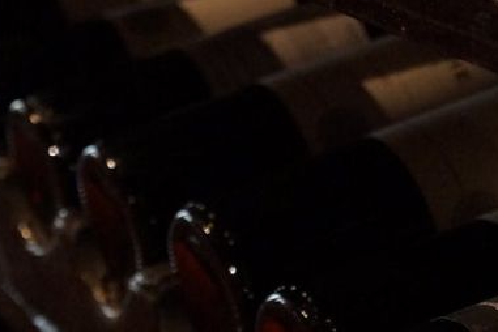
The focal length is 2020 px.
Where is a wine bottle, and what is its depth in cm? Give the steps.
Position in the image: (254, 140)
Opposite edges: (85, 211), (473, 66)
Apparent size = √((473 - 85)² + (211 - 66)²) = 414 px
Real size ≈ 17.6 cm
Depth = focal length × real size / apparent size = 2020 × 17.6 / 414 = 85.9 cm
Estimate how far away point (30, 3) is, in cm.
107.3
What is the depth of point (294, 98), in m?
0.860
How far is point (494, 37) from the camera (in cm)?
58.4
